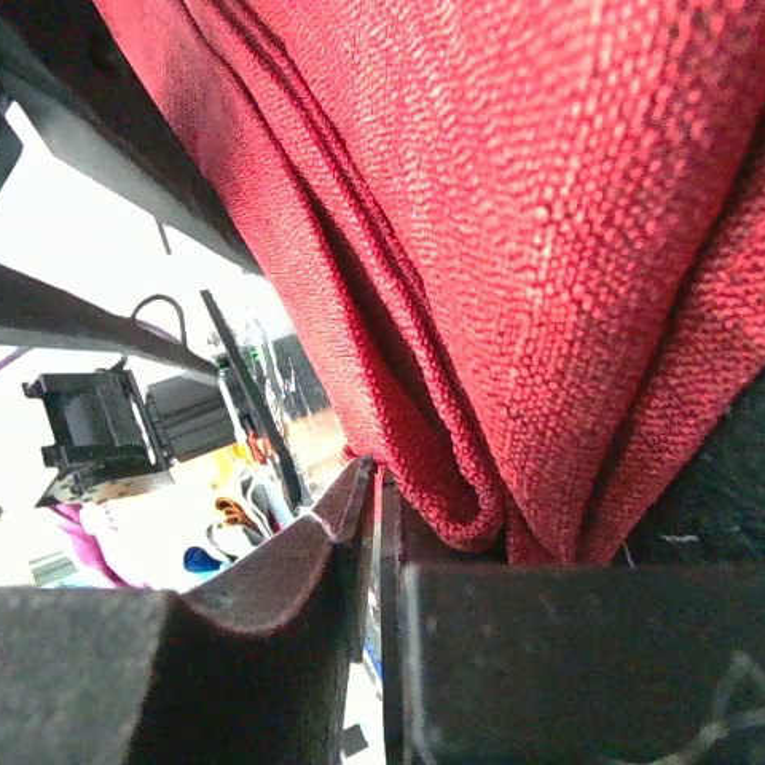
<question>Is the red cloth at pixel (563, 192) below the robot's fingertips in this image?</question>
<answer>No</answer>
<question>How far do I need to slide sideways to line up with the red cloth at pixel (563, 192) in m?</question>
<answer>Right by 0.019 meters</answer>
